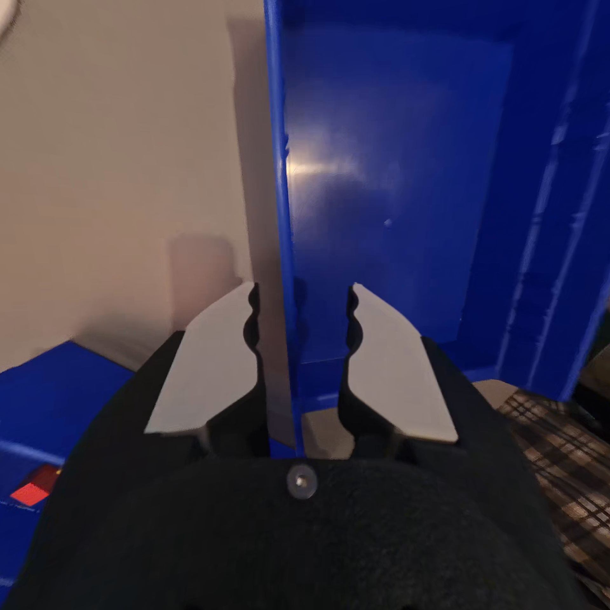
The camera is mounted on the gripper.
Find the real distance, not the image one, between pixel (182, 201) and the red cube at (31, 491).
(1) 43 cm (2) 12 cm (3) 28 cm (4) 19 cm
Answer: (3)
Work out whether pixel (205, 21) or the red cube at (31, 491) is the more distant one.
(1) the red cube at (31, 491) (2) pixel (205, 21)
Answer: (1)
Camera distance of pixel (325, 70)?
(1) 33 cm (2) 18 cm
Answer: (2)
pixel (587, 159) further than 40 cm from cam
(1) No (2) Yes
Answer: (1)
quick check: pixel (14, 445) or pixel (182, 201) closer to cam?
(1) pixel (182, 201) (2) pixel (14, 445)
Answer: (2)
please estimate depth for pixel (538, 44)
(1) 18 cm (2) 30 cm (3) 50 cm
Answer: (1)
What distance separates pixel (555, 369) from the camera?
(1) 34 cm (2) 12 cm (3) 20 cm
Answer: (3)
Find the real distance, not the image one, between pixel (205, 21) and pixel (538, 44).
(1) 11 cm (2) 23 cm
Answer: (2)
